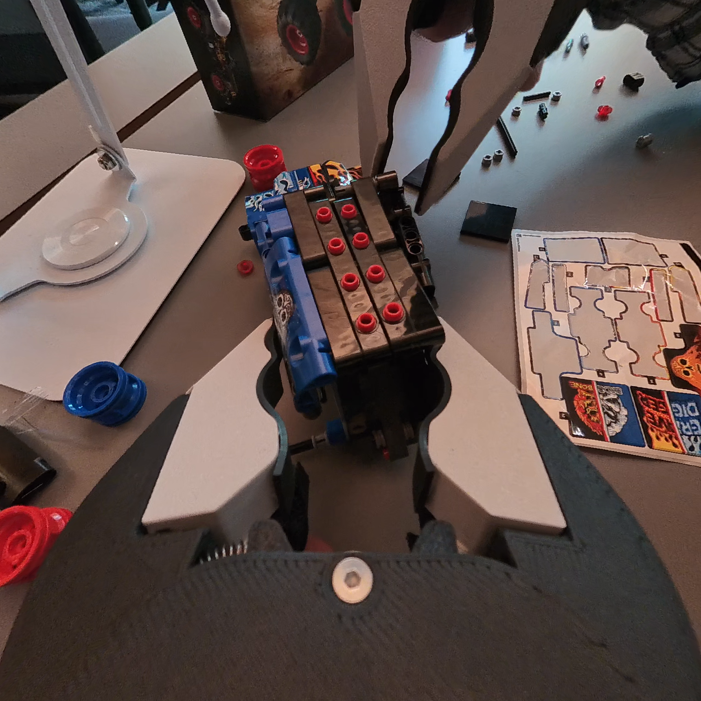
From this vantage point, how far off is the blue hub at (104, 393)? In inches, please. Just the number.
7.1
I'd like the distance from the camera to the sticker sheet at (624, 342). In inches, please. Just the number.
7.0
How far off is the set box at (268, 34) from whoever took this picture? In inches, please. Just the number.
11.0
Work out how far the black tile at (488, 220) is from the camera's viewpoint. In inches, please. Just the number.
8.9
